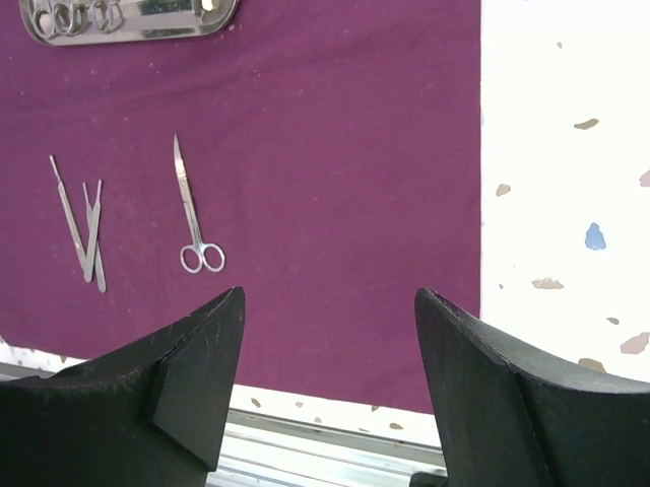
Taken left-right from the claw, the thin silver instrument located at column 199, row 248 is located 13 cm to the left.
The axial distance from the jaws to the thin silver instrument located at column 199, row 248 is 17 cm.
